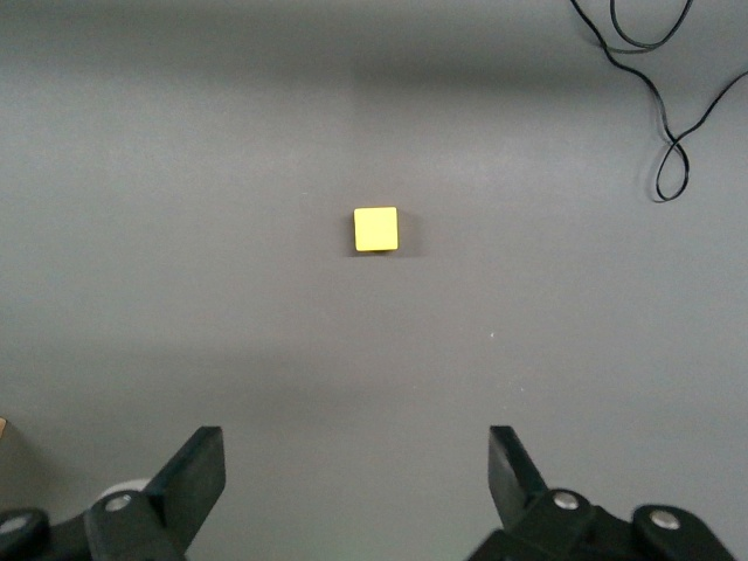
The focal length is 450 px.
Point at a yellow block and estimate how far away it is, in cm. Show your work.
Pixel: (375, 222)
Edges: (375, 208), (377, 250)
Span in pixels = √((377 - 375)² + (250 - 208)²) = 42 px
Actual span ≈ 5.0 cm
Distance from the camera = focal length × actual span / span in pixels = 450 × 5.0 / 42 = 53.6 cm
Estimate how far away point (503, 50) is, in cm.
55.5
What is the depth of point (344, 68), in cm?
56.5
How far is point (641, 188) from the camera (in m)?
0.57
